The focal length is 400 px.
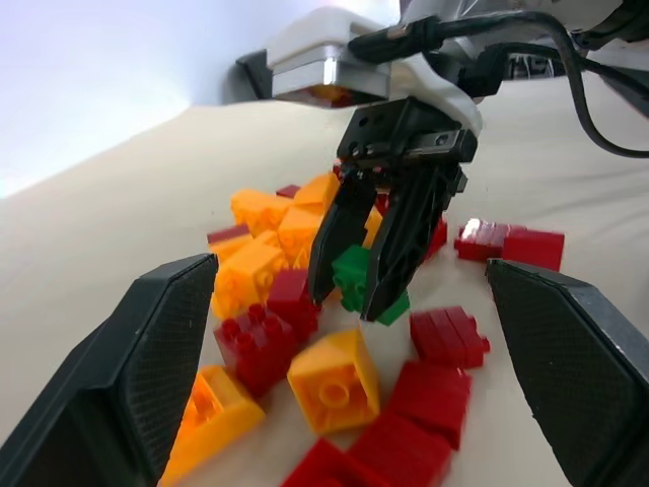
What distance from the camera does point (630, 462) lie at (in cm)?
5.9

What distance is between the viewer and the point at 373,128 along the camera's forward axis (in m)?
0.201

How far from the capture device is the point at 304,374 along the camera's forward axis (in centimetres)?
16.6

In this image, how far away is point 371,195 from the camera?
22.4cm

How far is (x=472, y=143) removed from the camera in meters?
0.182

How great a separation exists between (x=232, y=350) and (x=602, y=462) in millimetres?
162

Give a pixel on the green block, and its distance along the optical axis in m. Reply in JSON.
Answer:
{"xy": [356, 276], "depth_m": 0.194}

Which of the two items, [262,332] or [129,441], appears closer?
[129,441]

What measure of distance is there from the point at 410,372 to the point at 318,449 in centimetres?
5.6

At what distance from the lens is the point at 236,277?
23.9 centimetres

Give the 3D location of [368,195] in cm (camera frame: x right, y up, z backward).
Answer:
(2.6, 2.8, -22.3)

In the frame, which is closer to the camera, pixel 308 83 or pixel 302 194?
pixel 308 83

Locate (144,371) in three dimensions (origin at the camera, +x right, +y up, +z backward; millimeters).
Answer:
(-28, -20, -63)

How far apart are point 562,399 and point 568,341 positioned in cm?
1.1

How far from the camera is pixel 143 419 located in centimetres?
6.2

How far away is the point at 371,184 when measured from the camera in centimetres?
21.7

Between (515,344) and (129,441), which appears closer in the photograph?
(129,441)

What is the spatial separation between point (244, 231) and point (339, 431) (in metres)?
0.158
